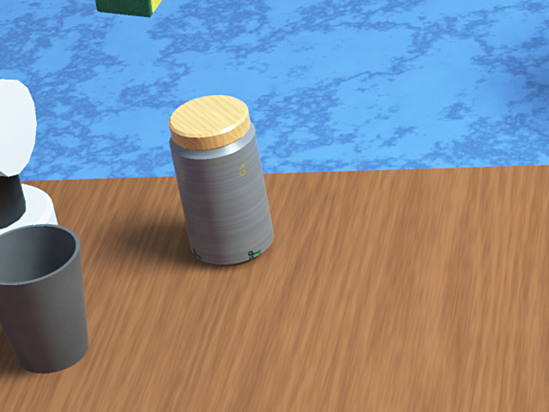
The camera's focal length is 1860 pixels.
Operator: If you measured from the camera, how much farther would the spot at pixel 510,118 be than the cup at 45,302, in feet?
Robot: 4.9
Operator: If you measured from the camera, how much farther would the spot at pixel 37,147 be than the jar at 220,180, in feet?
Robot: 5.2
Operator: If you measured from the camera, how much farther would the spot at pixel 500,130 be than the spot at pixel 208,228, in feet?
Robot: 4.5
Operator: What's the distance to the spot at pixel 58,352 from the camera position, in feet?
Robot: 4.6
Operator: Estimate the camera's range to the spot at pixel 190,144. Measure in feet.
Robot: 4.7
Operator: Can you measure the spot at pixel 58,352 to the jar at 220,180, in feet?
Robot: 0.6
